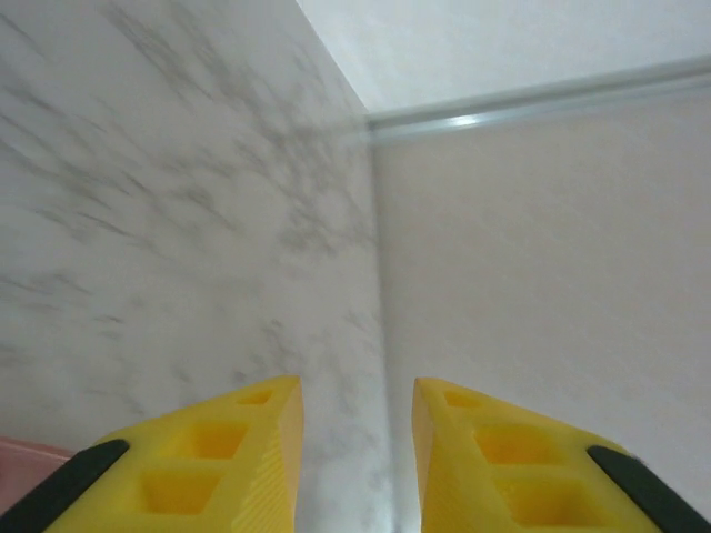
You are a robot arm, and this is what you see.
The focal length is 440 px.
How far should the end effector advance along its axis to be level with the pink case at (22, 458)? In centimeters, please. 2.9 centimeters
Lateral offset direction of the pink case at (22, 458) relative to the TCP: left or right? left
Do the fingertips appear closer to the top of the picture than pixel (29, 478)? yes
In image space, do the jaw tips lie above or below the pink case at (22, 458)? above
